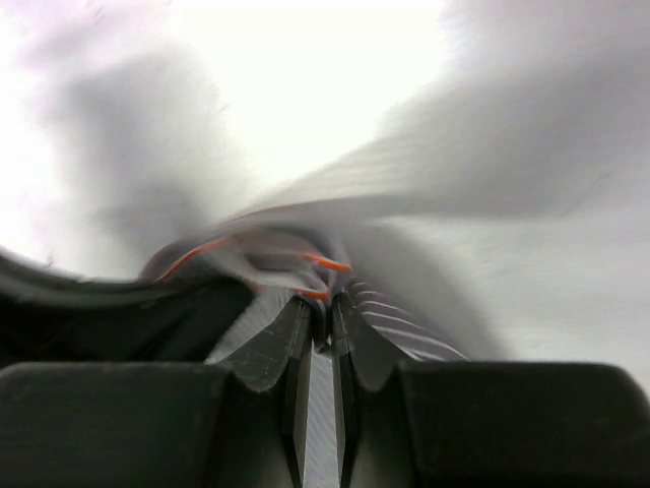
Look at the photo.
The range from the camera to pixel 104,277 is twenty-six centimetres.
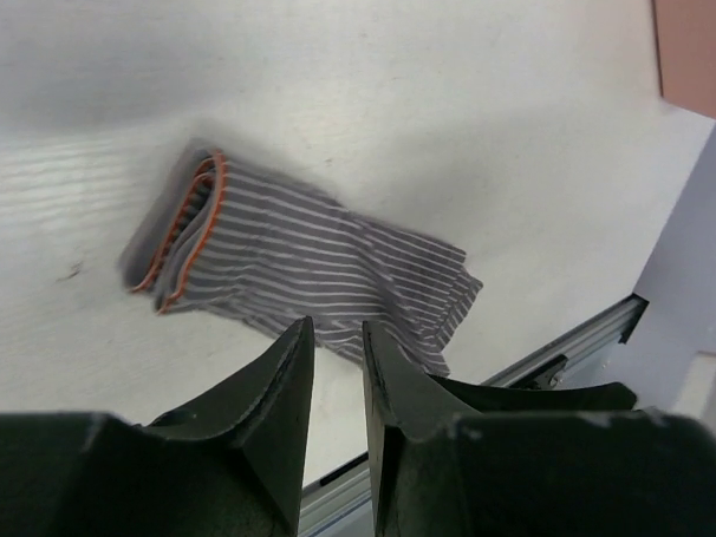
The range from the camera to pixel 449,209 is thirty-five centimetres.
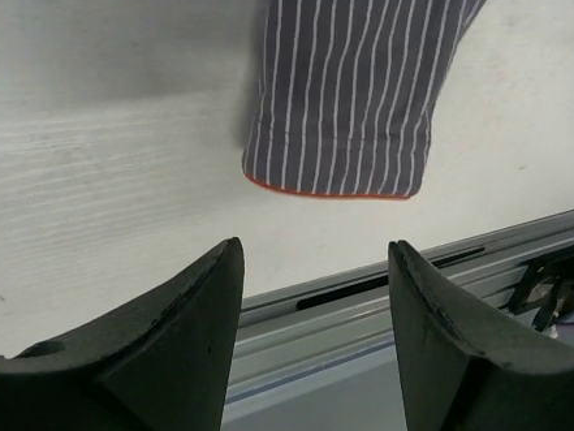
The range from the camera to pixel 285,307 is thirty-one centimetres.
